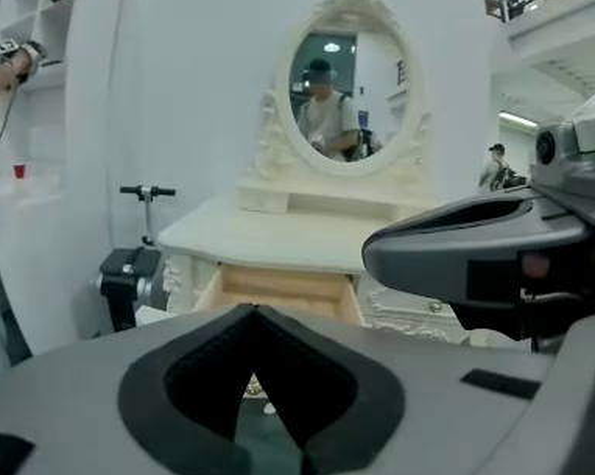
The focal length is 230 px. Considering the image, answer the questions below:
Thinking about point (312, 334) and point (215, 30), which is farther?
point (215, 30)

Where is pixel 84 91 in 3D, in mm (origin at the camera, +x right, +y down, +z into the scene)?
(-803, -535, 553)

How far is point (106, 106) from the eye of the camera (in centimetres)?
69.5

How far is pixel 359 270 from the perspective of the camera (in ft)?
1.76

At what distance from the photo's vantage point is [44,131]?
0.69 meters

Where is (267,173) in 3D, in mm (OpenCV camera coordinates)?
(-108, -233, 833)

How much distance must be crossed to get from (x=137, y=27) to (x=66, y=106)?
0.47 meters

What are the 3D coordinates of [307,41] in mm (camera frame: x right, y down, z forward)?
(66, -695, 671)

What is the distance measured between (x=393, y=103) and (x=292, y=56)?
1.355 ft

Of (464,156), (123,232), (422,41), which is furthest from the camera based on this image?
(123,232)

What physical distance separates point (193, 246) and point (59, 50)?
39.00 inches

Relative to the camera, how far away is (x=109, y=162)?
2.680 ft

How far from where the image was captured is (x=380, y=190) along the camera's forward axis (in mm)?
856

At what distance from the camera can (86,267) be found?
807mm

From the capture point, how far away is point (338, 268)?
534mm

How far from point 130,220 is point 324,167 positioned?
909mm

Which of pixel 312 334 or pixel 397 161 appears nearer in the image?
pixel 312 334

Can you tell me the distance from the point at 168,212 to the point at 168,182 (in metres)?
0.13

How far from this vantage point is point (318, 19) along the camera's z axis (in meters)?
0.62

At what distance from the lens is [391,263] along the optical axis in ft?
0.40

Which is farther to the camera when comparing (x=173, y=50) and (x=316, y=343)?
(x=173, y=50)

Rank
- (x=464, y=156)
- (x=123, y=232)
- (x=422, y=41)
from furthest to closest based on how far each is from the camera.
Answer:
(x=123, y=232) > (x=464, y=156) > (x=422, y=41)

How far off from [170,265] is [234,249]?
18.9 cm
